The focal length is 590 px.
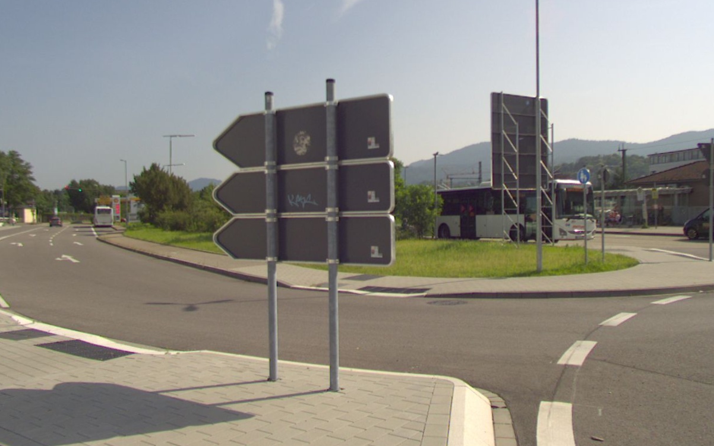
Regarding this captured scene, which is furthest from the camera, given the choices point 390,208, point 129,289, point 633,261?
point 633,261

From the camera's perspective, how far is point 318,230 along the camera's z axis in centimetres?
506

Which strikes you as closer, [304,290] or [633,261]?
[304,290]

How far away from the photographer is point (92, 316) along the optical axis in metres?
11.1

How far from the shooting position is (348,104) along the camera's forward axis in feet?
16.1

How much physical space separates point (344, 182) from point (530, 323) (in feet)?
19.2

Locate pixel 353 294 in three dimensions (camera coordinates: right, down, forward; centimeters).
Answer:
(-9, 166, 1422)

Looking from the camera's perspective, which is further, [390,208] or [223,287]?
[223,287]

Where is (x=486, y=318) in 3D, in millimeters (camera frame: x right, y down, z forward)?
(2237, 1593, 10330)

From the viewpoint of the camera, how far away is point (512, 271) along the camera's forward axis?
55.7 ft

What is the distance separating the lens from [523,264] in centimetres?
1835

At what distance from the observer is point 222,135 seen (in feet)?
18.4

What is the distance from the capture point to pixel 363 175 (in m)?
4.84

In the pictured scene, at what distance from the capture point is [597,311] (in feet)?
35.1

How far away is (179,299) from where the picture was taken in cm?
1383

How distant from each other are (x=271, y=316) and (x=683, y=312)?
23.9 feet

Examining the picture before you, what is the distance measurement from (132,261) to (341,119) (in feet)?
81.4

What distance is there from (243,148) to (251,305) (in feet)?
25.2

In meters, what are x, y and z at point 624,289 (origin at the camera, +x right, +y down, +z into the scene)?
(5.82, 1.40, 13.12)

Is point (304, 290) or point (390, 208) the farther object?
point (304, 290)

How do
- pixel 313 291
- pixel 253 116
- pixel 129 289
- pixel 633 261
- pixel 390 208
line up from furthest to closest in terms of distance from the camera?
pixel 633 261, pixel 129 289, pixel 313 291, pixel 253 116, pixel 390 208

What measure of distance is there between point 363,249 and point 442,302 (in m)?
8.22

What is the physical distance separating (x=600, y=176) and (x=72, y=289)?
49.0 ft
